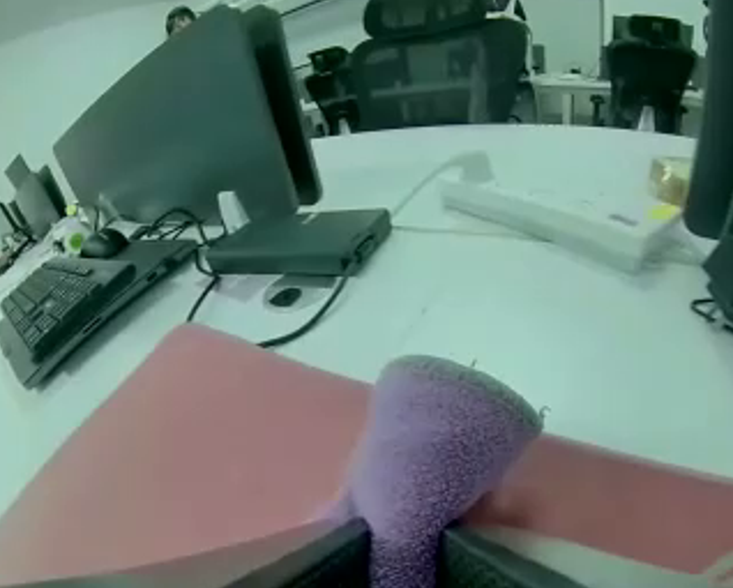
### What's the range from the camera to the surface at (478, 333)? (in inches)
8.2 inches.

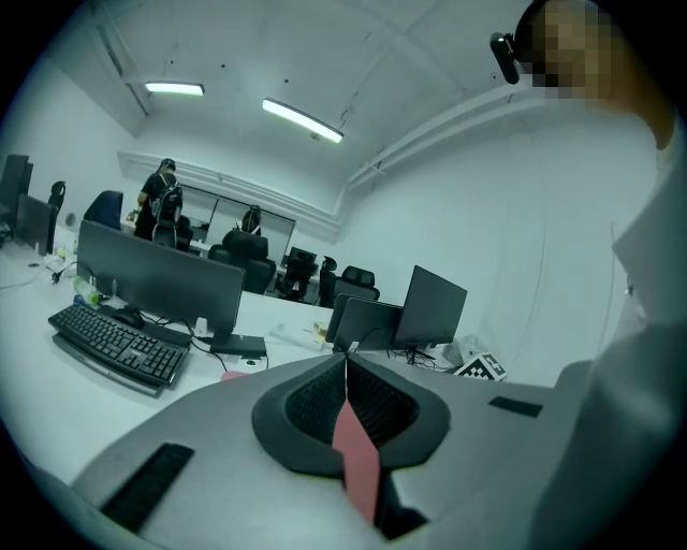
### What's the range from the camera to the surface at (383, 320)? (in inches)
29.2 inches.

